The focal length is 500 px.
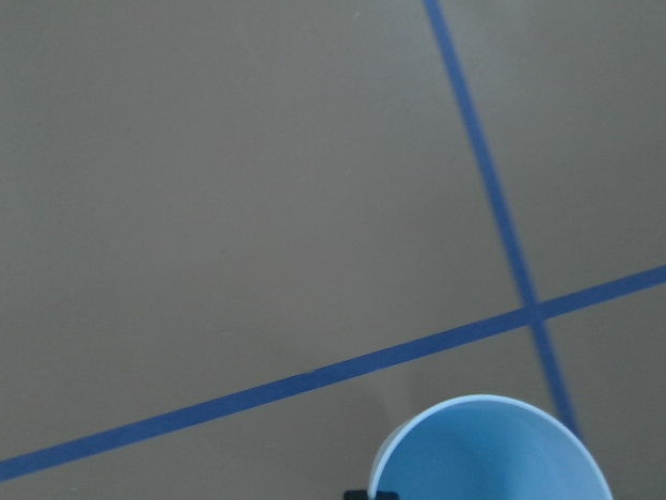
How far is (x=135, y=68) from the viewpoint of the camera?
300 mm

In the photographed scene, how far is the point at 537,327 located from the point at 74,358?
259 mm

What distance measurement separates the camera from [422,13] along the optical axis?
0.323 m

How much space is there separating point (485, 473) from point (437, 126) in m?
0.198

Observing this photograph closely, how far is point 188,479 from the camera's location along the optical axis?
0.258 meters

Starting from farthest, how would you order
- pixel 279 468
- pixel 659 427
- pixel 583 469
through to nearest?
pixel 659 427
pixel 279 468
pixel 583 469

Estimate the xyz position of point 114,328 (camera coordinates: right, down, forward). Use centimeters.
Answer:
(-11.9, 4.3, 26.9)

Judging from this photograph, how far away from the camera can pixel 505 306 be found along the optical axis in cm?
29.0

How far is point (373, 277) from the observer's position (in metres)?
0.287

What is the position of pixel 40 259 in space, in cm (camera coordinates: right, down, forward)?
(-16.2, 0.5, 27.3)

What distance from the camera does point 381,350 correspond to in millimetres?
278

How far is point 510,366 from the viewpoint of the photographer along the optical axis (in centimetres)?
28.3

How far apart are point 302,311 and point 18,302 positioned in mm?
153

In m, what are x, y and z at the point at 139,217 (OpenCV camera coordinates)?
(-0.110, -0.019, 0.282)

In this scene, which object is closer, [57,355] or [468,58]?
[57,355]

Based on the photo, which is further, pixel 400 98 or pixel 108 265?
pixel 400 98

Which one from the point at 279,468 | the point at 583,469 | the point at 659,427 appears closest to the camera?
the point at 583,469

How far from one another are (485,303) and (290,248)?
118mm

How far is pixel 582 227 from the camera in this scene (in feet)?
0.996

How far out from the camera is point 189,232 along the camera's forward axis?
0.283 metres

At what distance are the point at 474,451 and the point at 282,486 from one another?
4.01 inches

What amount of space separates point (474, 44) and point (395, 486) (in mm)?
269

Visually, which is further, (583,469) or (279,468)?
(279,468)
